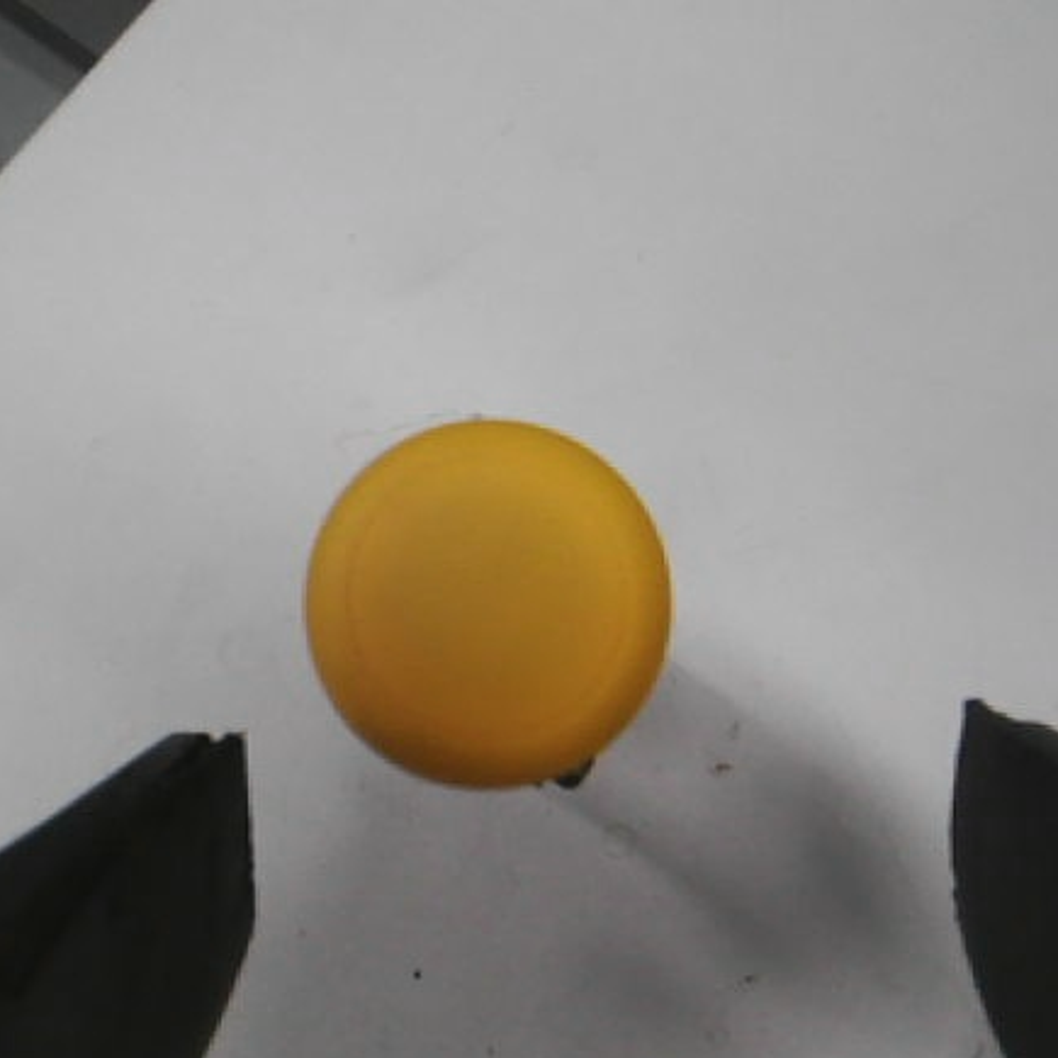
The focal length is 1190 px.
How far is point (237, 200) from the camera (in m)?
0.21
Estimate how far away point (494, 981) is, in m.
0.19
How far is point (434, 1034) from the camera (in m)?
0.19
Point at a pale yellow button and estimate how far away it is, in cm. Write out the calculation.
Location: (487, 582)
Edge pixels: (488, 421), (488, 786)
Size in pixels = 786 - 421 = 365 px
True size ~ 3.8 cm
Distance = focal length * true size / size in pixels = 1190 * 3.8 / 365 = 12.4 cm
